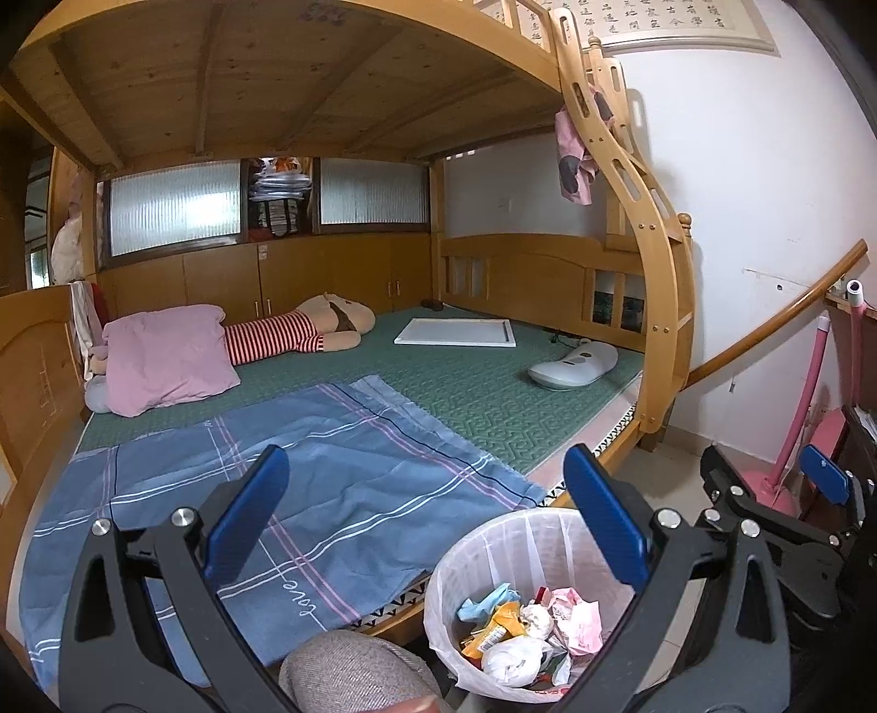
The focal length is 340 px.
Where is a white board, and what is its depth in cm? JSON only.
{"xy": [431, 333], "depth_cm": 149.2}
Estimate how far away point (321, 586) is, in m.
0.36
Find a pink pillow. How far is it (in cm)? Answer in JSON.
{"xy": [169, 357], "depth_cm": 88.2}
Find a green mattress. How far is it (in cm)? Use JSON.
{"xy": [482, 392], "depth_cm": 94.0}
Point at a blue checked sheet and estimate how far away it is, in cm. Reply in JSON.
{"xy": [385, 488], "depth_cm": 56.2}
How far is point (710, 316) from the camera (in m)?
0.94
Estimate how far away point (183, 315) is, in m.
1.04
